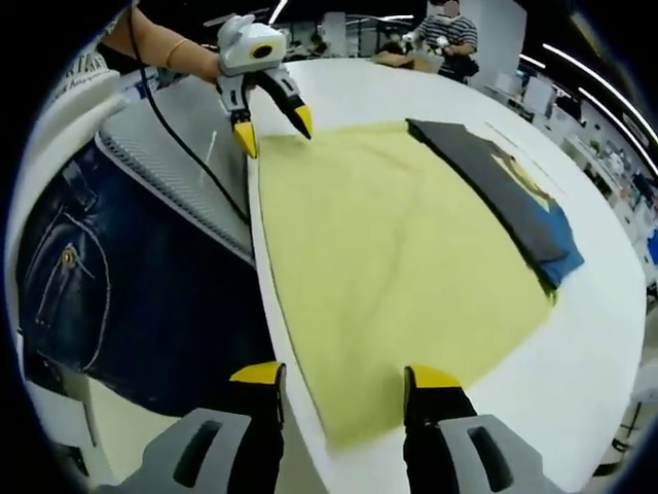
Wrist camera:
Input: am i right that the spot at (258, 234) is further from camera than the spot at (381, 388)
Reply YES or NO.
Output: YES
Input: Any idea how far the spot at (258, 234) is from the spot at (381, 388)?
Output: About 16.0 centimetres
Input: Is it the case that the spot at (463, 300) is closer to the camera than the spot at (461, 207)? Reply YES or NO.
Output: YES
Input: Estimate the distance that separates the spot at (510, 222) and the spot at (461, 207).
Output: About 6.5 centimetres
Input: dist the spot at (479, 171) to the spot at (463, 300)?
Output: About 20.3 centimetres
